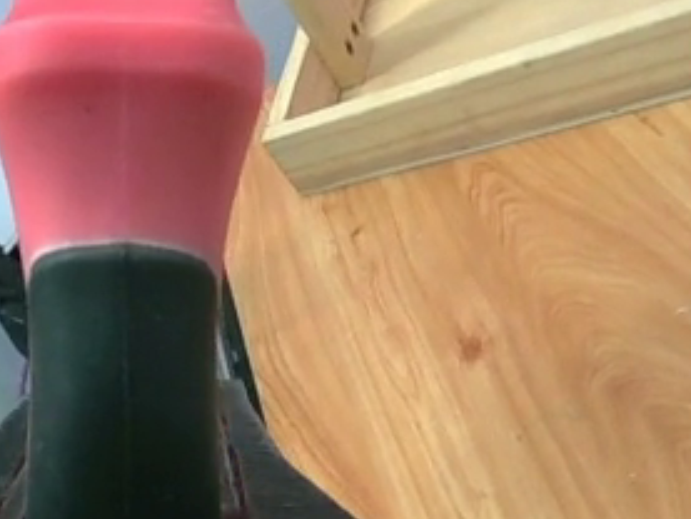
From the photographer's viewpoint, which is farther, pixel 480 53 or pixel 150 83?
pixel 480 53

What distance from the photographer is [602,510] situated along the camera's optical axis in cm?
40.7

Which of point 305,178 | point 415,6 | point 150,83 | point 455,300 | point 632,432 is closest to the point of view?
point 150,83

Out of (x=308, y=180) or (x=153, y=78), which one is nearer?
(x=153, y=78)

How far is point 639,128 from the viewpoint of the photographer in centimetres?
54.2

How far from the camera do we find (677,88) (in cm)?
53.5

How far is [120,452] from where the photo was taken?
0.264 ft

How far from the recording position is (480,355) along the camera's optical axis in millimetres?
490

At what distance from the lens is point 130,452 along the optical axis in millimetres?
81

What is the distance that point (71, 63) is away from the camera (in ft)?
0.239

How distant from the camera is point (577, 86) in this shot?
1.787 ft

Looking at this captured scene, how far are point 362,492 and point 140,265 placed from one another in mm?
404

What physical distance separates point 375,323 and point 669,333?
0.500ft

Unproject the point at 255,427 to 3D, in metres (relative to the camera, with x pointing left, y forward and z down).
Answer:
(0.011, 0.119, 0.021)

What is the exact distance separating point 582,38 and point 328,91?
0.636ft

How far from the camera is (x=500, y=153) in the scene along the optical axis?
582mm

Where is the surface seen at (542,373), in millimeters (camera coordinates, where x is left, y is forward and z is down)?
(-88, 465, 52)

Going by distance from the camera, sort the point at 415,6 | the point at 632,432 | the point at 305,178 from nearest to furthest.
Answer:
1. the point at 632,432
2. the point at 305,178
3. the point at 415,6

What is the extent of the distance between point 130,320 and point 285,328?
0.495 meters

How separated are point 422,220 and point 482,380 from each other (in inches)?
5.03

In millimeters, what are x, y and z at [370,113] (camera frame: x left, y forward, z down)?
(-13, 585, -86)

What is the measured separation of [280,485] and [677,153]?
457 mm

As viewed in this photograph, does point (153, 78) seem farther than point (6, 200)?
No
